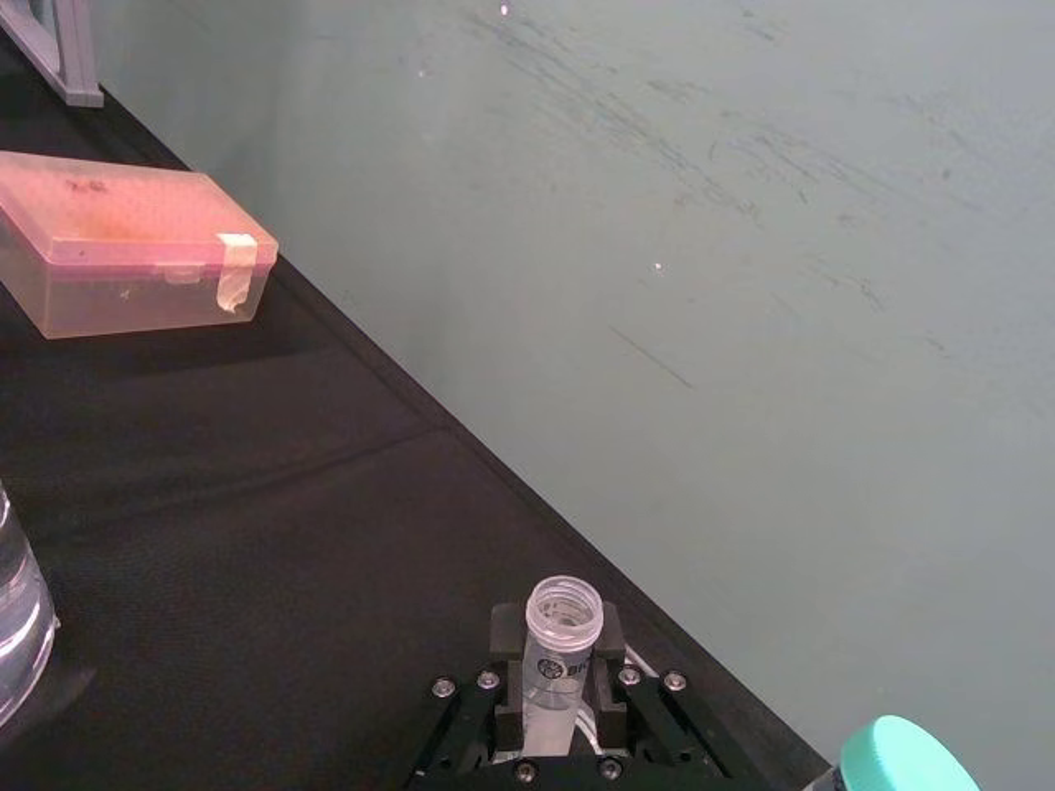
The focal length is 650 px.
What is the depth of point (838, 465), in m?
0.616
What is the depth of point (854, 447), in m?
0.603
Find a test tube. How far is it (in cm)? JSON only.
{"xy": [566, 610], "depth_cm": 15.0}
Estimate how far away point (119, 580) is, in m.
0.237
